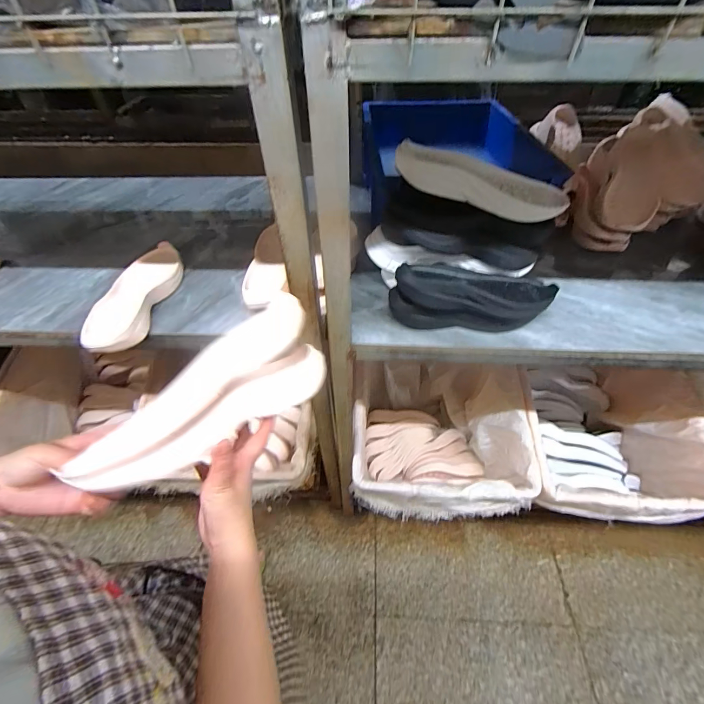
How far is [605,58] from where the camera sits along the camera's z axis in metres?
0.295

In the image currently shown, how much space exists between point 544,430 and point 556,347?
67.4 cm

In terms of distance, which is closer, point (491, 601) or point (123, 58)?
point (123, 58)

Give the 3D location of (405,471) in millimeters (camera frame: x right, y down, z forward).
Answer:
(178, 400, 1159)

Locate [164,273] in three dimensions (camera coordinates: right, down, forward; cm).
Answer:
(-36.7, -15.3, 67.9)

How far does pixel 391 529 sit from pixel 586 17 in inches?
52.99

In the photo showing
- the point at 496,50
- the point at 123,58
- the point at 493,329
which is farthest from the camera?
the point at 493,329

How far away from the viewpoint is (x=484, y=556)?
47.00 inches

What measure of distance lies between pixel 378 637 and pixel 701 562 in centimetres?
113.0

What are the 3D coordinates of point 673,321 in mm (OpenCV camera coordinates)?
(566, -53, 609)

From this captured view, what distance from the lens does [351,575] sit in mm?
1166

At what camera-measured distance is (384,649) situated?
105.3 cm

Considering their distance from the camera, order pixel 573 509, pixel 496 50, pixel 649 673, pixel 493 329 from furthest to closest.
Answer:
1. pixel 649 673
2. pixel 573 509
3. pixel 493 329
4. pixel 496 50

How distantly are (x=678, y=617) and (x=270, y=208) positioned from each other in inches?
68.90

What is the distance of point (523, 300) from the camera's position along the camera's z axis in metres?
0.553

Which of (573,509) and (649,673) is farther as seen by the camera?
(649,673)

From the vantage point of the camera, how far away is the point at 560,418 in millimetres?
1226

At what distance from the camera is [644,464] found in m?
1.080

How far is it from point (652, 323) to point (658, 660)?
1137 millimetres

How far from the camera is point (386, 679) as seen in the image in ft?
3.319

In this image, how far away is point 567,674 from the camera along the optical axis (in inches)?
40.20

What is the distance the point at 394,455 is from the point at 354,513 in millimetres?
291
